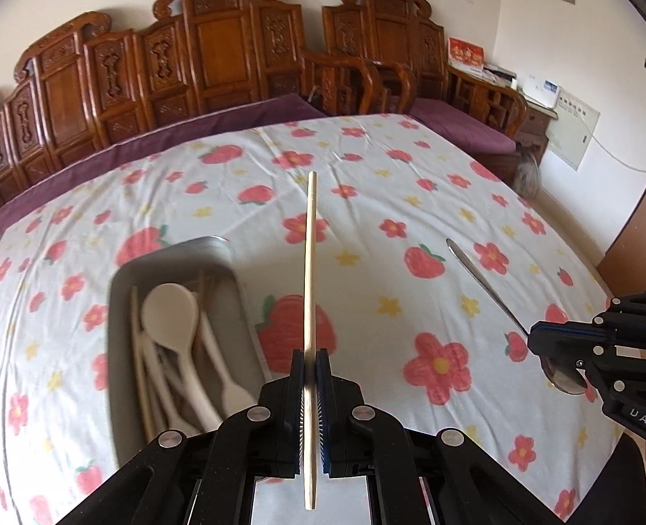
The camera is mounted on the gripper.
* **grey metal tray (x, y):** (236, 296)
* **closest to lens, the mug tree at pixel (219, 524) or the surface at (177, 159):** not in the image
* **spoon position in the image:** (482, 282)
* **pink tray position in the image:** not found
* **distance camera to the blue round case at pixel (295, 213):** can't see any blue round case
